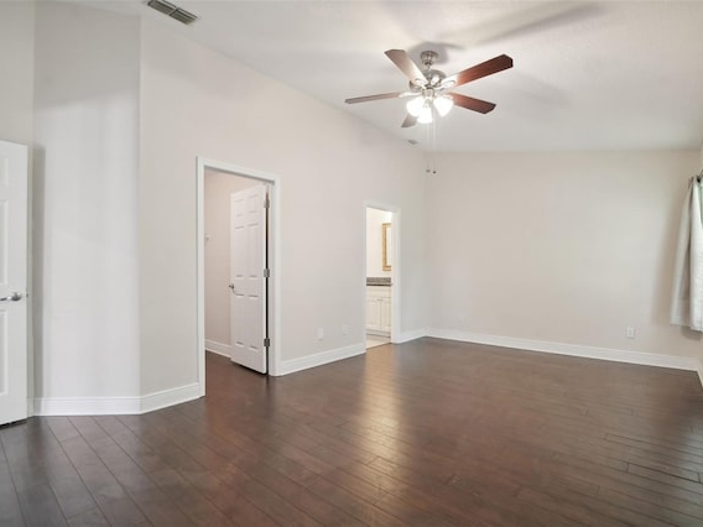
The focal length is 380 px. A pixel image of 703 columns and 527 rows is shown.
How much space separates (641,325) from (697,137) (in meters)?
2.25

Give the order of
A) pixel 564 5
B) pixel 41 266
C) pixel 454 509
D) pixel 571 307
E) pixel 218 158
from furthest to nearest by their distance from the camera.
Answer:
pixel 571 307, pixel 218 158, pixel 41 266, pixel 564 5, pixel 454 509

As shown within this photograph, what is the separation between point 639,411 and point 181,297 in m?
4.01

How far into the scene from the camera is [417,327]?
6309 mm

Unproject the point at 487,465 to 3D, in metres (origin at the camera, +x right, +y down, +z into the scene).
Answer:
(0.81, 1.21, 2.31)

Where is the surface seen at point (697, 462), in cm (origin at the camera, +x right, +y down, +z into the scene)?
(214, 123, 238)

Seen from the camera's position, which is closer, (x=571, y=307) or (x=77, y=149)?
(x=77, y=149)

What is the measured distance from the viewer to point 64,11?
3024mm

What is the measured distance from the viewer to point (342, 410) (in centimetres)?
318

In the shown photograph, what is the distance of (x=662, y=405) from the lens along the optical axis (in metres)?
3.36

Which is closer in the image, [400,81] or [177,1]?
[177,1]

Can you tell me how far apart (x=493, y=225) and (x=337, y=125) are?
284 cm

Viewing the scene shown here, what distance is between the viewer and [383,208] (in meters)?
5.62

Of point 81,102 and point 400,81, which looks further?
point 400,81

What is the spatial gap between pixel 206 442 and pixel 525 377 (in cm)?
327

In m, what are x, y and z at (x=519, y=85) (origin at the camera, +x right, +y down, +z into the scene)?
(1.52, -1.61, 3.49)

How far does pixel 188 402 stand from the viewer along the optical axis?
3.32 meters

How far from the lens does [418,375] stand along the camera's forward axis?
421 cm

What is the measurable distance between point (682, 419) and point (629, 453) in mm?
1000

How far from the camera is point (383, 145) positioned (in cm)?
553

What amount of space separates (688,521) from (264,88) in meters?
4.47

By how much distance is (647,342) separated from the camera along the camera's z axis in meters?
4.80

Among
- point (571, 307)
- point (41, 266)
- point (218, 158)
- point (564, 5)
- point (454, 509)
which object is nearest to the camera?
point (454, 509)
